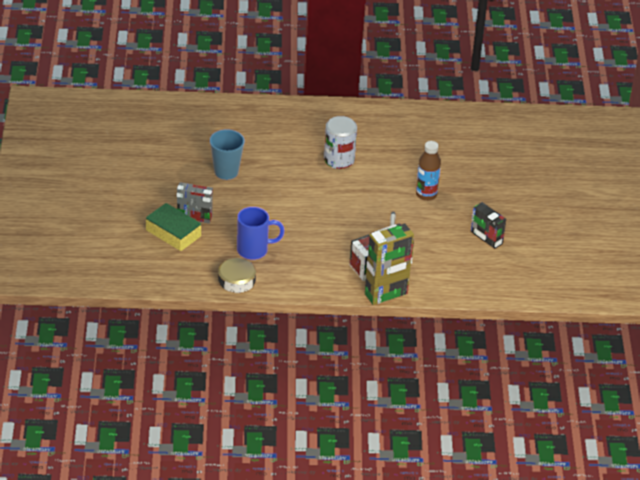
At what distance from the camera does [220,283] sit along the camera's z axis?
15.980 ft

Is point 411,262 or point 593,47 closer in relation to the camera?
point 411,262

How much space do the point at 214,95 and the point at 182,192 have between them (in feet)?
1.57

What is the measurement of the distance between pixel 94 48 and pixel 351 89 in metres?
0.84

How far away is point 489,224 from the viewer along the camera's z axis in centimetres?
498.8

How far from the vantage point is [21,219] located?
16.452 ft

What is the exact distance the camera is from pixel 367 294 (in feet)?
15.96

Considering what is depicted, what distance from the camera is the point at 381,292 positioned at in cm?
484.1

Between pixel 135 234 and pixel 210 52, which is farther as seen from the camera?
pixel 210 52

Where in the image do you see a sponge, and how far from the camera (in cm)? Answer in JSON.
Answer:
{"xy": [173, 226], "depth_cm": 496.1}

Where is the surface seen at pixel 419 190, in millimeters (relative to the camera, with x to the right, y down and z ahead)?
(235, -117, 5122)

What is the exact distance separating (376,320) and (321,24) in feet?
3.20

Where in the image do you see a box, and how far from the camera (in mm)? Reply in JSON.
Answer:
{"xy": [389, 264], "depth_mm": 4793}

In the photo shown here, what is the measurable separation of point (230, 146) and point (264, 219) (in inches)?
11.60

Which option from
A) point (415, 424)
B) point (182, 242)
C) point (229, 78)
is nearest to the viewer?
point (182, 242)

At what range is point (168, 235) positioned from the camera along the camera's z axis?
4.96 metres

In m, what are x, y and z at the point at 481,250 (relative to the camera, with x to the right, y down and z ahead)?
(0.373, 0.024, 5.011)

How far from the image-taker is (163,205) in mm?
5013

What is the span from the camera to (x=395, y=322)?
5880 mm
